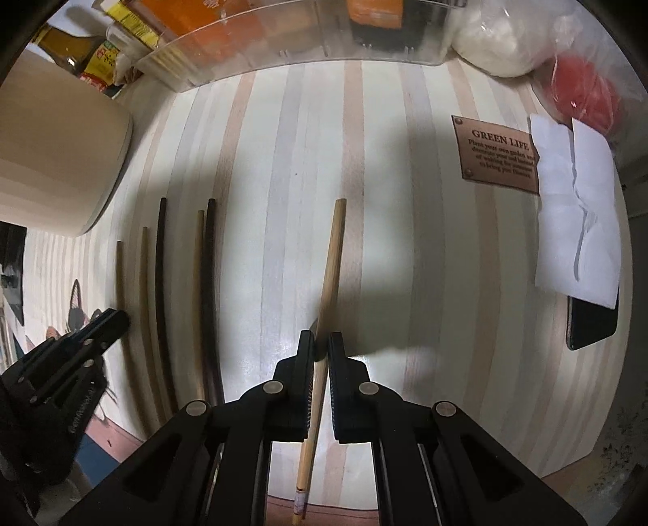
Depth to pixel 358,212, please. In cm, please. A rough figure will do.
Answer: 15 cm.
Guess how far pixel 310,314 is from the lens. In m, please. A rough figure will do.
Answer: 0.15 m.
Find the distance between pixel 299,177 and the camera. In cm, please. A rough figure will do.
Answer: 15 cm.
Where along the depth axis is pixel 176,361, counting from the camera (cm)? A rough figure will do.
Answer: 16 cm.
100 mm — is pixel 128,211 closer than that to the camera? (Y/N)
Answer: N.
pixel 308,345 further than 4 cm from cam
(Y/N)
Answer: Y.
